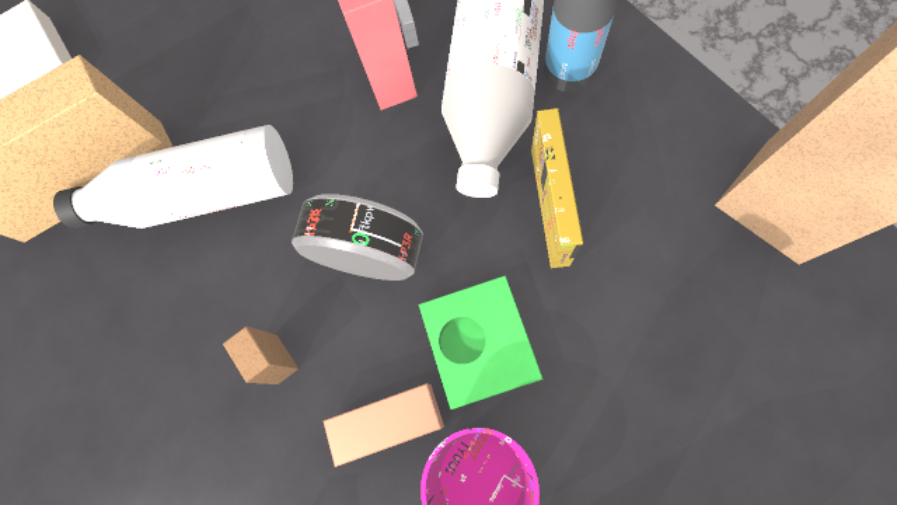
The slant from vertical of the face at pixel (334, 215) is 83 degrees.
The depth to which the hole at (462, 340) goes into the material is 1.3 centimeters.
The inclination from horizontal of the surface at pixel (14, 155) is 90 degrees.
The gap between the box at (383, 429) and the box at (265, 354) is 4.5 centimeters.
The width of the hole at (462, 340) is 3.3 centimeters.
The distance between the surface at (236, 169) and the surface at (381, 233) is 13.2 centimeters.
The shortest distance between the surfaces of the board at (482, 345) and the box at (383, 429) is 0.9 centimeters.
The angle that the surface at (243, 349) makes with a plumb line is 90 degrees.
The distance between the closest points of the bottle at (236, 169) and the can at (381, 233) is 3.5 centimeters.
